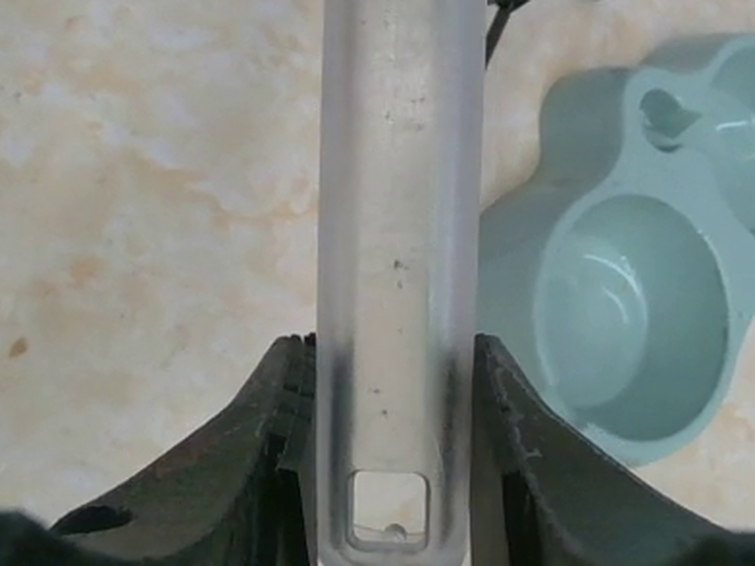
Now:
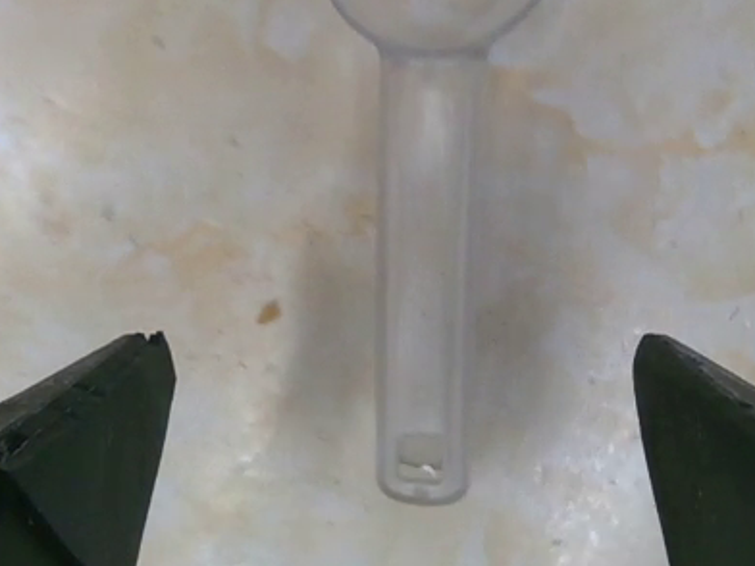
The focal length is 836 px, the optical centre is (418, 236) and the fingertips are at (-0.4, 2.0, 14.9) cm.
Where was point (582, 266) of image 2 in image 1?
[233, 292]
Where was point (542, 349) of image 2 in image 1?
[214, 348]
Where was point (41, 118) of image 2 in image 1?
out of view
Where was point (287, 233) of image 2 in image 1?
[28, 290]
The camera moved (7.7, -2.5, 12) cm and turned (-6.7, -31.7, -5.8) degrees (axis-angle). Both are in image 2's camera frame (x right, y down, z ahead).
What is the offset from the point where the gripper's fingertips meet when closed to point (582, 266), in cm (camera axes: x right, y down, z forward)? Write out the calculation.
In image 1: (233, 292)
Lens distortion: small
Without the rotation = (233, 292) rotated by (6.7, 31.7, 5.8) degrees = (709, 197)
Shift in x = 709 - 582 = 127 px
Pixels from centre = 709 - 418 = 291 px
Depth = (focal length * move right - pixels from centre * move ahead) / shift = (836 * 7.7 - 291 * 12) / 127 = (6437.2 - 3492) / 127 = 2945.2 / 127 = 23.2 cm
Right of the camera = (x - centre x) * depth / focal length = (582 - 418) * 23.2 / 836 = 4.6 cm
Down from the camera = (y - centre y) * depth / focal length = (266 - 236) * 23.2 / 836 = 0.8 cm
From the fingertips = (right, down, depth) - fingertips = (4.6, 0.8, 23.2) - (-0.4, 2.0, 14.9) = (5.0, -1.2, 8.3) cm
Between the fingers? no
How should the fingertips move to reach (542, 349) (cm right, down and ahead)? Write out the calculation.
In image 1: (214, 348)
Lens distortion: small
Without the rotation = (214, 348) rotated by (6.7, 31.7, 5.8) degrees = (683, 251)
Shift in x = 683 - 542 = 141 px
Pixels from centre = 683 - 418 = 265 px
Depth = (focal length * move right - pixels from centre * move ahead) / shift = (836 * 7.7 - 265 * 12) / 141 = (6437.2 - 3180) / 141 = 3257.2 / 141 = 23.1 cm
Right of the camera = (x - centre x) * depth / focal length = (542 - 418) * 23.1 / 836 = 3.4 cm
Down from the camera = (y - centre y) * depth / focal length = (349 - 236) * 23.1 / 836 = 3.1 cm
From the fingertips = (right, down, depth) - fingertips = (3.4, 3.1, 23.1) - (-0.4, 2.0, 14.9) = (3.8, 1.1, 8.2) cm
Between the fingers? no
